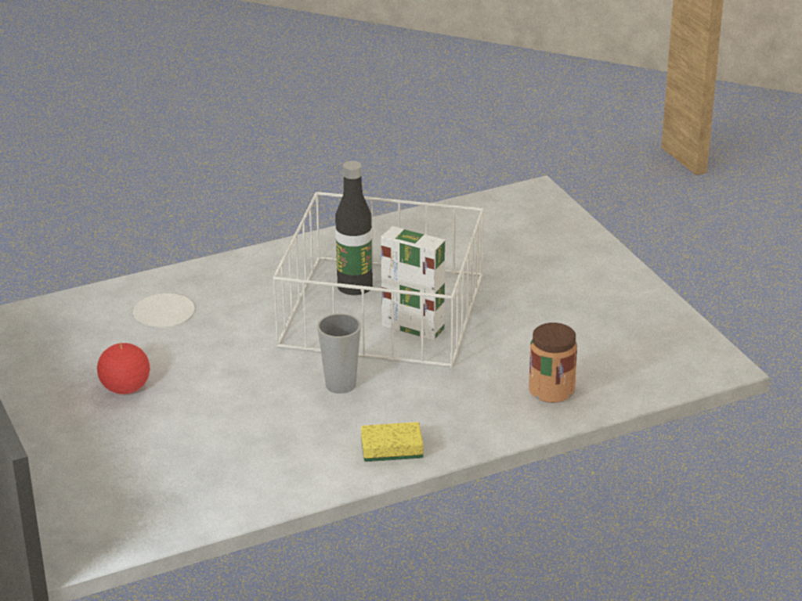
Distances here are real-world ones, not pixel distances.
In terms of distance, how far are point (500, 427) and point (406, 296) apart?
0.299 meters

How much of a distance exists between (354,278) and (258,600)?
94.8 centimetres

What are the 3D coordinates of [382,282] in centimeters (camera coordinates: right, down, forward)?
(-3.0, -3.0, 293.3)

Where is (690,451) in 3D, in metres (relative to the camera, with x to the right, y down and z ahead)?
(0.650, 0.340, 4.107)

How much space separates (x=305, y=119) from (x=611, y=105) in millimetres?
930

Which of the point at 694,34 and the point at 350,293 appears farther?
the point at 694,34

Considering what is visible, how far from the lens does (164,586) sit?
3.740 m

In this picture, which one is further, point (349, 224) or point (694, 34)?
point (694, 34)

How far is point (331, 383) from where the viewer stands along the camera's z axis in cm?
281.4

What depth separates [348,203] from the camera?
2977 millimetres

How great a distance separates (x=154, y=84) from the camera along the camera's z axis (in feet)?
18.666

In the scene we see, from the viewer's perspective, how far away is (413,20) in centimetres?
600.8

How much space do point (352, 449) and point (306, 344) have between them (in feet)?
0.888

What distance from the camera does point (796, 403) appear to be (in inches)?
167.71

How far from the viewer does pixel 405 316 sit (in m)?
2.946

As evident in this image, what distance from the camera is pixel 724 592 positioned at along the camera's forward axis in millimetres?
3714

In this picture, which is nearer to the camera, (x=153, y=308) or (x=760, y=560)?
(x=153, y=308)

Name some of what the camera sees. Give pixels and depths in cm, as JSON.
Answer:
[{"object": "box", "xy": [413, 274], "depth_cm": 289.5}, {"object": "jar", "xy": [553, 362], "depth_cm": 275.1}]
